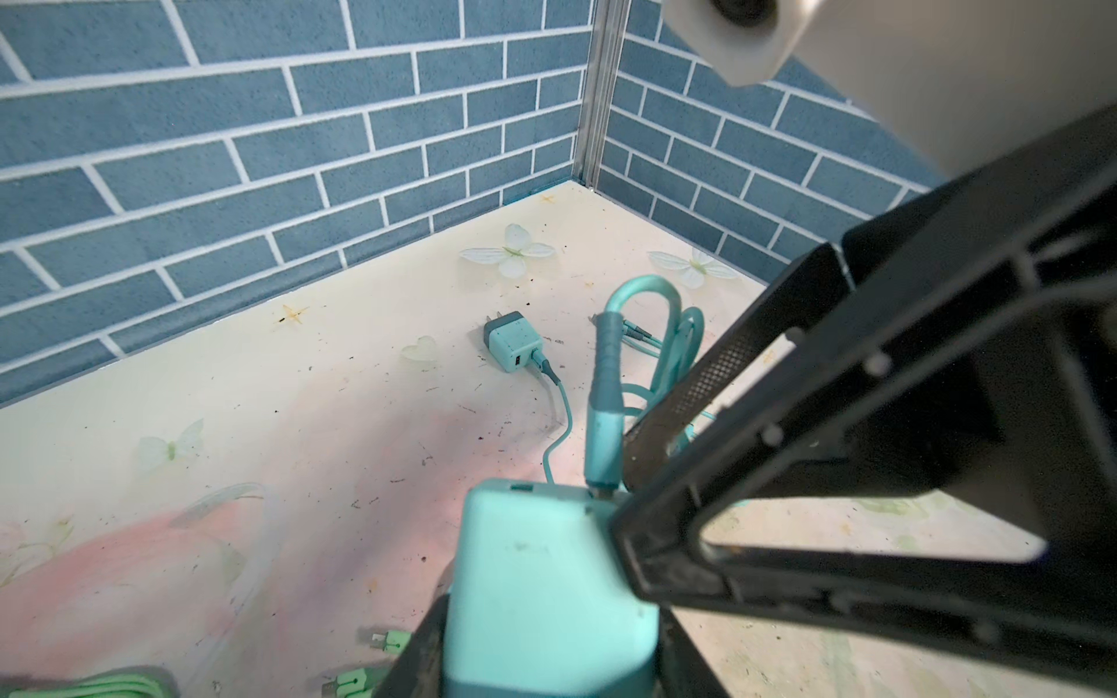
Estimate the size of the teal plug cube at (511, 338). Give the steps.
True size ≈ 5.1 cm
Edges: (496, 318), (529, 363)
Size in the image = √((529 − 496)² + (363 − 318)²) = 56 px
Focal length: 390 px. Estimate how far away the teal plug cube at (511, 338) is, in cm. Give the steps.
Distance from the camera = focal length × true size / size in the image = 390 × 5.1 / 56 = 35.5 cm
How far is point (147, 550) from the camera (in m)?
0.250
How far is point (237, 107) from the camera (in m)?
0.325
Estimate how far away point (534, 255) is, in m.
0.495
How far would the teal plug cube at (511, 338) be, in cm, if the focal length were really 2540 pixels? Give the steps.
Distance from the camera = focal length × true size / size in the image = 2540 × 5.1 / 56 = 231.3 cm
